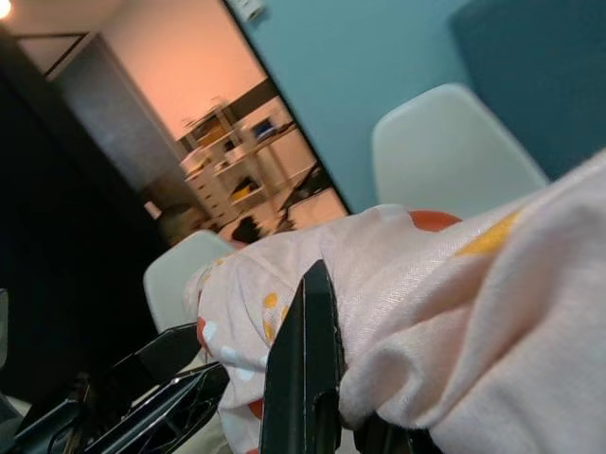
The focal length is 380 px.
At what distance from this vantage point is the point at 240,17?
0.914m

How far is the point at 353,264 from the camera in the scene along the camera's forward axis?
4.03 inches

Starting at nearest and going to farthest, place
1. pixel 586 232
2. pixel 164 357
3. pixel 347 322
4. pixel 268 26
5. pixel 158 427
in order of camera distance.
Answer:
1. pixel 586 232
2. pixel 347 322
3. pixel 158 427
4. pixel 164 357
5. pixel 268 26

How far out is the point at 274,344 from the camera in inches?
3.12

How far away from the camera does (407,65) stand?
0.854 metres

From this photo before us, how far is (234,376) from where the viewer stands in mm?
133

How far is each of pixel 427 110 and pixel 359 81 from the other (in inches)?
6.68

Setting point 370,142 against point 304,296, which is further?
point 370,142

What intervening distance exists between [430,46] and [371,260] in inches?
34.34

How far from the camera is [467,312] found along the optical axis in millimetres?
61

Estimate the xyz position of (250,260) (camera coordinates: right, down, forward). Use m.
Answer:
(-0.021, 0.016, 0.153)

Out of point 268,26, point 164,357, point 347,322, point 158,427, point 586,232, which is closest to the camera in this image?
point 586,232

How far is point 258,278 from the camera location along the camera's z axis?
5.58 inches

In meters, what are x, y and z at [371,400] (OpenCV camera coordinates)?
(0.012, 0.031, 0.065)

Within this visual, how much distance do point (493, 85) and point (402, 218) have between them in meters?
0.816

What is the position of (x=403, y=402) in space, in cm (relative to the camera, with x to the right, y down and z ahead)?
(1.6, 2.9, 6.1)

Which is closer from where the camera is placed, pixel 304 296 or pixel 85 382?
pixel 304 296

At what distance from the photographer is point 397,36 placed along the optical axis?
84.0 centimetres

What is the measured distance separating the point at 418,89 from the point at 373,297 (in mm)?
881

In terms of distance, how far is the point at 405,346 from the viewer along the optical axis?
0.203 feet

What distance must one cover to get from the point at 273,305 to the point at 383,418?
0.219 ft

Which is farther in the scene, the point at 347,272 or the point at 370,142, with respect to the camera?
the point at 370,142
